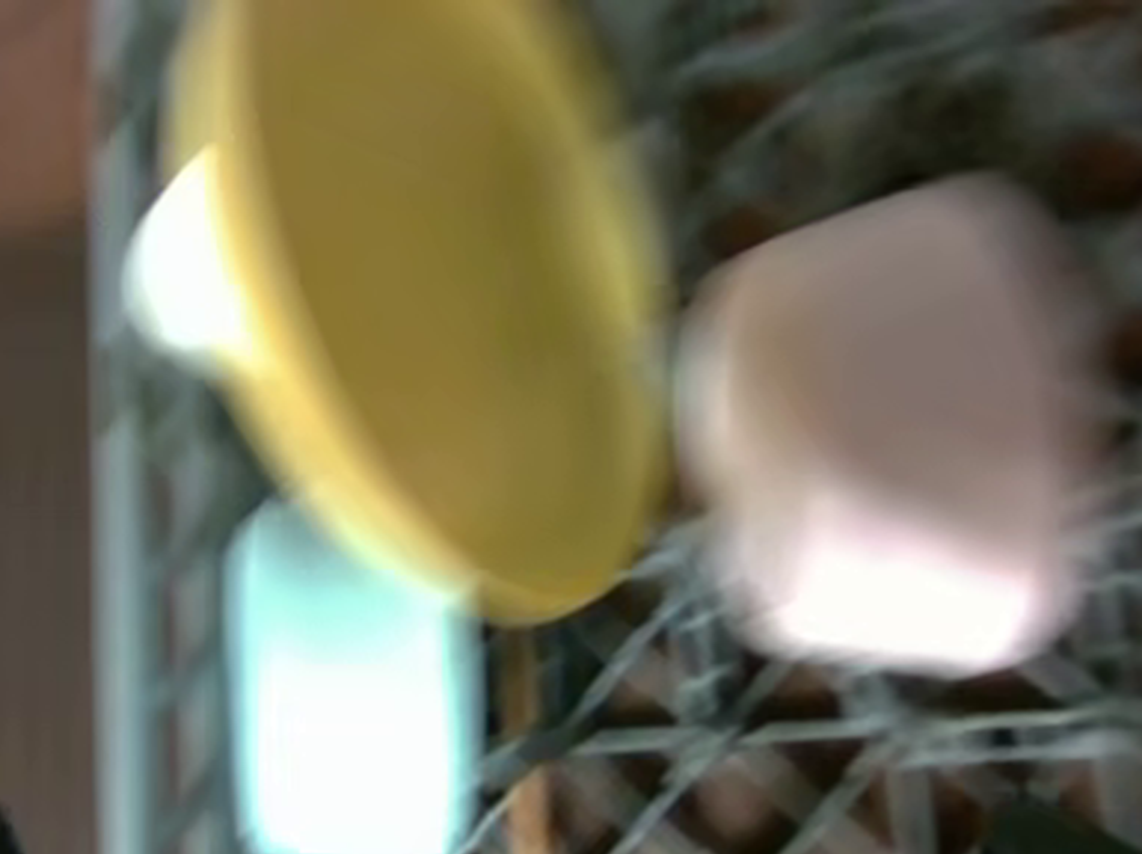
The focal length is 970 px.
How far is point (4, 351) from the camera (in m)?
0.429
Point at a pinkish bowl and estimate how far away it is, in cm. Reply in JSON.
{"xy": [891, 416], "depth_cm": 18.8}
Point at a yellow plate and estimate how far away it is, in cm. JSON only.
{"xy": [401, 268], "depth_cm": 21.0}
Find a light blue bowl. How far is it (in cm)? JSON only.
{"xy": [342, 727], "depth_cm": 23.5}
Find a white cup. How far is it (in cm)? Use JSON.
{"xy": [173, 268], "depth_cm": 27.7}
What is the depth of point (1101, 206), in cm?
28.5
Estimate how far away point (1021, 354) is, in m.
0.182
